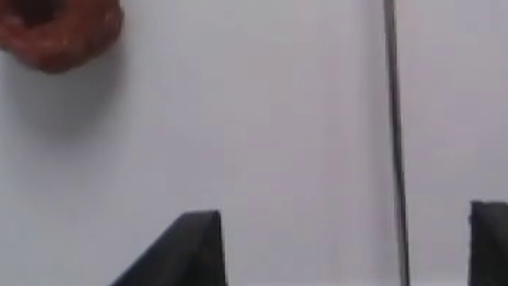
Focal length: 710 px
Q1. Suppose the skewer @ <391, 45> gets bumped rightward in the photo. Does that move it toward the centre?
A1. no

Q2. Which direction, left or right, in the image should the date @ <45, 2> be carried to place it onto the skewer @ <391, 45>?
A2. right

